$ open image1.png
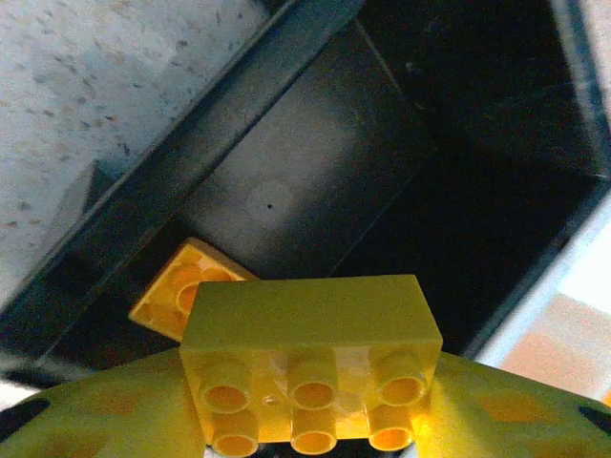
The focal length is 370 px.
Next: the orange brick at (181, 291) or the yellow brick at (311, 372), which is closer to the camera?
The yellow brick

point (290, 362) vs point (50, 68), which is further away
Point (50, 68)

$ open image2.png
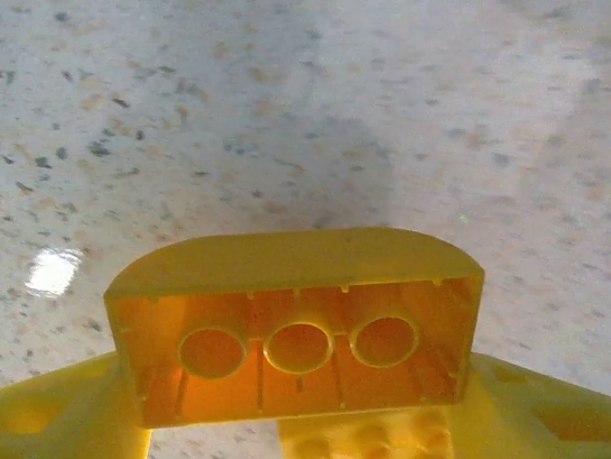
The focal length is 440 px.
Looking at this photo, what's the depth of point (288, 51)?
90 mm

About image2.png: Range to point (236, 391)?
88 mm

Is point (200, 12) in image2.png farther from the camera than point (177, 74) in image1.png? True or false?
False

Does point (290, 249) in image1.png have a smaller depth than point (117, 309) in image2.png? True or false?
False

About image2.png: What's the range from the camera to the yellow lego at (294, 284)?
74 mm

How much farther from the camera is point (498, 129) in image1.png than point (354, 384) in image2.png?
54 mm

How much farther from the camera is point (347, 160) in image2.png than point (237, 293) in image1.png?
20 mm

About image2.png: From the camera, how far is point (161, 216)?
101 mm

